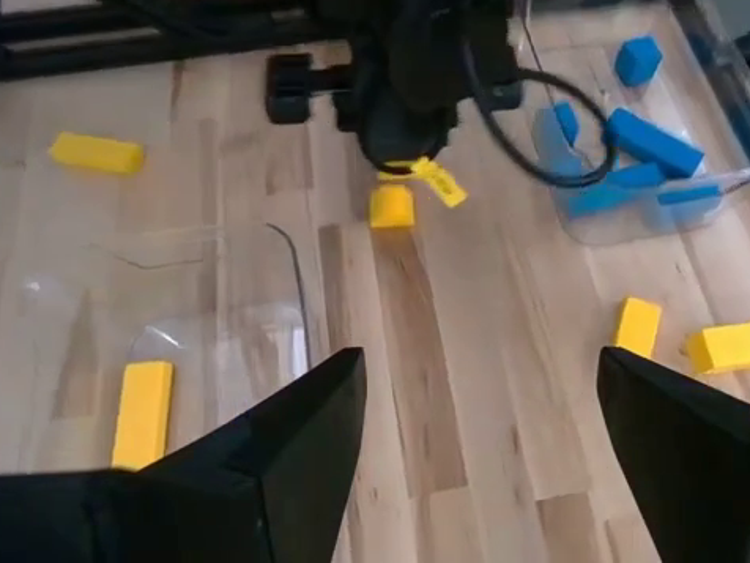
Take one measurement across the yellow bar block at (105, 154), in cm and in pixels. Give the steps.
Physical size ~ 8.1 cm
Endpoints: (53, 146), (141, 160)
Apparent size = sqrt((141 - 53)**2 + (160 - 146)**2) = 89 px
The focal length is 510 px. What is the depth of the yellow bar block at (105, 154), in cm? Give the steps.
Distance from the camera = focal length * physical size / apparent size = 510 * 8.1 / 89 = 46.4 cm
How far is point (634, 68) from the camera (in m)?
0.495
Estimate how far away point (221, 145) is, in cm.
48.1
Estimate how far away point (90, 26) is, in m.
0.519
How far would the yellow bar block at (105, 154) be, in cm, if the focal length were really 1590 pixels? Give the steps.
Distance from the camera = focal length * physical size / apparent size = 1590 * 8.1 / 89 = 144.7 cm
